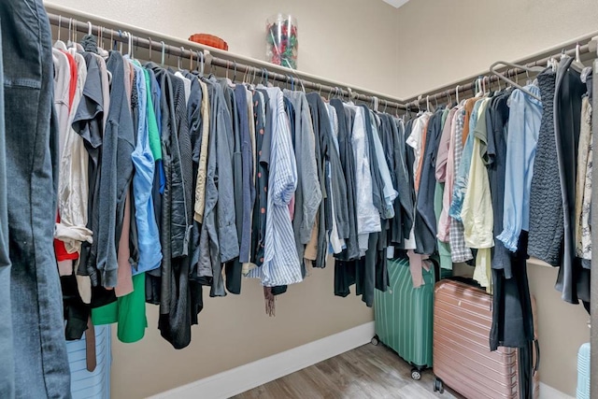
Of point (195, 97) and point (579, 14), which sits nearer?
point (195, 97)

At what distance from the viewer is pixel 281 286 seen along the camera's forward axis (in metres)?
1.21

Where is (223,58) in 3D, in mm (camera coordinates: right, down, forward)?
(-359, -674, 1308)

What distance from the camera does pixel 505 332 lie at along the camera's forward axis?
3.94 ft

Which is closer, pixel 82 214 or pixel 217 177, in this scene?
pixel 82 214

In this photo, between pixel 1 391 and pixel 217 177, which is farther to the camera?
pixel 217 177

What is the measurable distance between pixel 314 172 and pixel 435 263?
1.30m

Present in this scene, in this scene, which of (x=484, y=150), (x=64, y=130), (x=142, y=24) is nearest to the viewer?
(x=64, y=130)

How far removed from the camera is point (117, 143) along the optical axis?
834 mm

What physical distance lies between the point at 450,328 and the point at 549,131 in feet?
4.06

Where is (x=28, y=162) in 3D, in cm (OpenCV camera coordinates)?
(-34, -5, 35)

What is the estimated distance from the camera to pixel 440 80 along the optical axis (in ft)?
6.85

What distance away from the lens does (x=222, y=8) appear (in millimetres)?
1636

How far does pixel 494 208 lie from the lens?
1182 millimetres

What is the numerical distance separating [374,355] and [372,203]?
143cm

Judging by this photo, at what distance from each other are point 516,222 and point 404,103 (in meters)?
1.15

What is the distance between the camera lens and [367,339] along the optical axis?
225cm

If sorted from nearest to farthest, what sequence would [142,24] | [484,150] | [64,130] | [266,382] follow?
1. [64,130]
2. [484,150]
3. [142,24]
4. [266,382]

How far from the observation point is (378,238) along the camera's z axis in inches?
54.4

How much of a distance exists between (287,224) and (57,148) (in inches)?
30.3

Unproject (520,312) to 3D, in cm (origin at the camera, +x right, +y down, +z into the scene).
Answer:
(97, 49, 119)

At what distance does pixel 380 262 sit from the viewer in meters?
1.43

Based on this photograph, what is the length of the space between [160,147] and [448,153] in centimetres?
127
